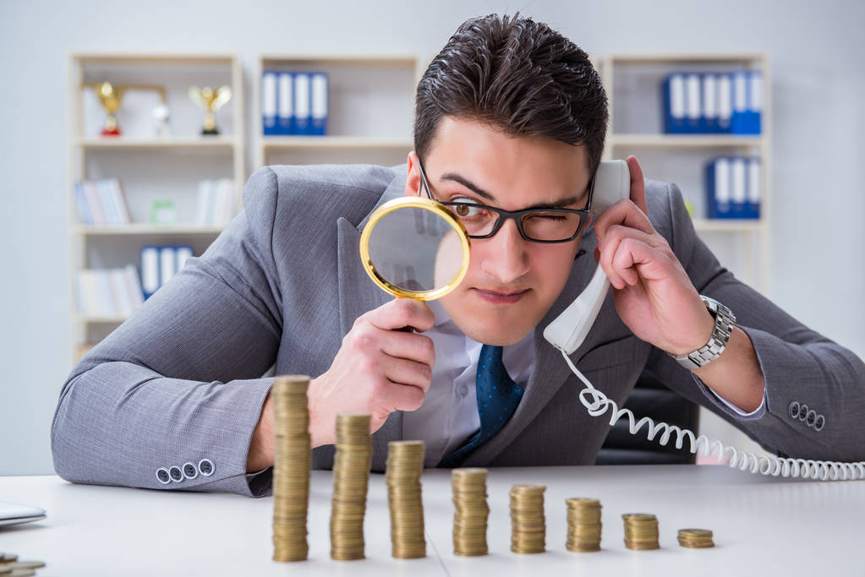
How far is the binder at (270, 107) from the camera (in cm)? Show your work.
Endpoints: (269, 71), (269, 135)
Real size ~ 32.4 cm
Size in pixels = 135 - 71 = 64 px
Focal length ~ 1490 px
Depth = focal length * real size / size in pixels = 1490 * 32.4 / 64 = 754.3 cm
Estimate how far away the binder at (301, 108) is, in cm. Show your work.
Endpoints: (302, 72), (302, 135)
Real size ~ 31.8 cm
Size in pixels = 135 - 72 = 63 px
Depth = focal length * real size / size in pixels = 1490 * 31.8 / 63 = 752.1 cm
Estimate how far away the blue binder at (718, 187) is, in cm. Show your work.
Endpoints: (718, 157), (718, 218)
Real size ~ 31.3 cm
Size in pixels = 218 - 157 = 61 px
Depth = focal length * real size / size in pixels = 1490 * 31.3 / 61 = 764.5 cm
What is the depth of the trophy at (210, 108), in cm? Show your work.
Endpoints: (208, 86), (208, 136)
Real size ~ 24.8 cm
Size in pixels = 136 - 86 = 50 px
Depth = focal length * real size / size in pixels = 1490 * 24.8 / 50 = 739.0 cm
